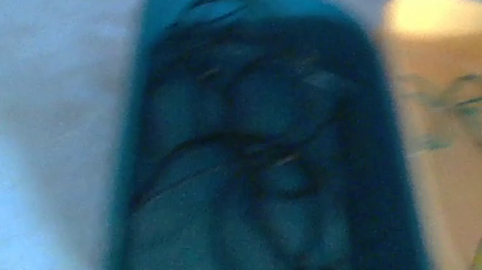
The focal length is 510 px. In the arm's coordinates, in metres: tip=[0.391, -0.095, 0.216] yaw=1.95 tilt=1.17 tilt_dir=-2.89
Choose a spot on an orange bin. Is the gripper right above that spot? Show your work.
Orange bin: pixel (456, 36)
Going straight down, the gripper lands: below the picture
Offset right in the picture ~ 0.252 m
Offset up in the picture ~ 0.261 m
Picture right, in the arm's axes = (cos(yaw), sin(yaw)) = (cos(1.95), sin(1.95)) = (-0.370, 0.929)
Picture up, in the arm's axes = (-sin(yaw), cos(yaw)) = (-0.929, -0.370)
Move = offset right * picture right + offset up * picture up = 0.252 * (-0.370, 0.929) + 0.261 * (-0.929, -0.370) = (-0.336, 0.138) m
New position = tip + move = (0.391, -0.095) + (-0.336, 0.138) = (0.055, 0.043) m
Distance to move = sqrt((-0.336)**2 + 0.138**2) = 0.363 m
Lined up (within 0.02 m)? 0.363 >= 0.02, so no
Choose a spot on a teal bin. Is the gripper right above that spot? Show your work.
Teal bin: pixel (395, 197)
Going straight down, the gripper lands: below the picture
Offset right in the picture ~ 0.146 m
Offset up in the picture ~ 0.096 m
Picture right, in the arm's axes = (cos(yaw), sin(yaw)) = (cos(1.95), sin(1.95)) = (-0.370, 0.929)
Picture up, in the arm's axes = (-sin(yaw), cos(yaw)) = (-0.929, -0.370)
Move = offset right * picture right + offset up * picture up = 0.146 * (-0.370, 0.929) + 0.096 * (-0.929, -0.370) = (-0.143, 0.100) m
New position = tip + move = (0.391, -0.095) + (-0.143, 0.100) = (0.248, 0.005) m
Distance to move = sqrt((-0.143)**2 + 0.100**2) = 0.174 m
Lined up (within 0.02 m)? 0.174 >= 0.02, so no
